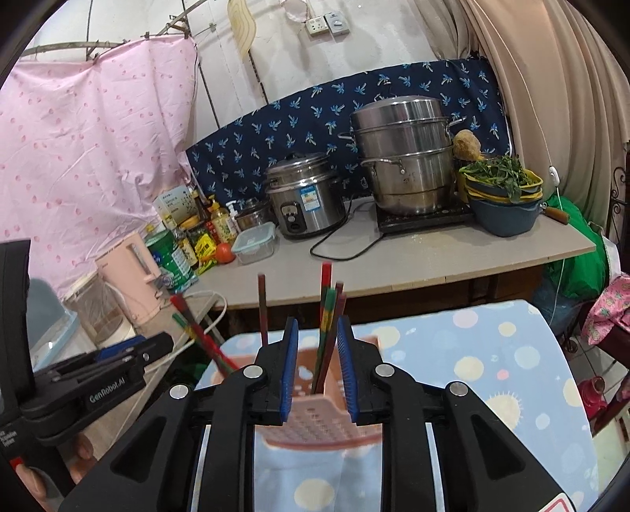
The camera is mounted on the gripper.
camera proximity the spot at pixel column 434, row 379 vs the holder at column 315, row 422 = the holder at column 315, row 422
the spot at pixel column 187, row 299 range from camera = 63 cm
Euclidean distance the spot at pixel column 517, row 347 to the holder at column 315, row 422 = 33 cm
